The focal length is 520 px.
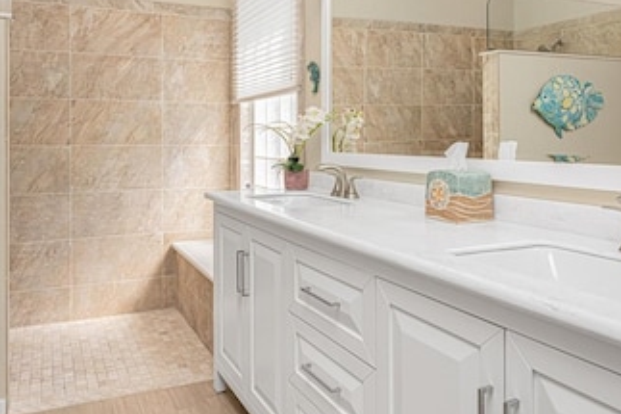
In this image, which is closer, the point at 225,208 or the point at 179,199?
the point at 225,208

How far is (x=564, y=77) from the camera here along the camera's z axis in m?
1.56

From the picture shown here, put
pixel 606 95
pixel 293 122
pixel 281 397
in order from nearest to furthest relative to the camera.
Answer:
1. pixel 606 95
2. pixel 281 397
3. pixel 293 122

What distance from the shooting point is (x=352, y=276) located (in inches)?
55.1

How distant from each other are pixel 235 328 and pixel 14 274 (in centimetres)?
178

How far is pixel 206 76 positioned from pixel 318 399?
2.59 metres

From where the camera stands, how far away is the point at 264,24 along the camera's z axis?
10.3 ft

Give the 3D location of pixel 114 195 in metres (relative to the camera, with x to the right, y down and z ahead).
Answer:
(-1.34, -0.08, 3.40)

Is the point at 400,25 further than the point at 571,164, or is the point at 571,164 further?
the point at 400,25

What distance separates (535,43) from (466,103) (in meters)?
0.31

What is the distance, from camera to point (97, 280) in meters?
3.40

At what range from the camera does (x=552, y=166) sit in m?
1.59

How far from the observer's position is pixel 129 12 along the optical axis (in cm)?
327

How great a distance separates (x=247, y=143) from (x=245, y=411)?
1.84 m

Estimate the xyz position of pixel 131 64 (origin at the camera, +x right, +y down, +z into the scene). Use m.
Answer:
(-1.22, -0.97, 3.32)

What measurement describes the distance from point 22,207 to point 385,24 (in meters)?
2.47

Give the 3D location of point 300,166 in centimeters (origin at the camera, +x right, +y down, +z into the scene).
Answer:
(-7, -22, 268)

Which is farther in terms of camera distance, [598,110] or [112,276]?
[112,276]

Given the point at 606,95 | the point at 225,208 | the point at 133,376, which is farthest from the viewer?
the point at 133,376

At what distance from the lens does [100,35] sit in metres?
3.19

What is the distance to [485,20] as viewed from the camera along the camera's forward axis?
5.79ft

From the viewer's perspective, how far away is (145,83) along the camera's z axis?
11.1ft

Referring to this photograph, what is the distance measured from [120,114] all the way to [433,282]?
2784 millimetres
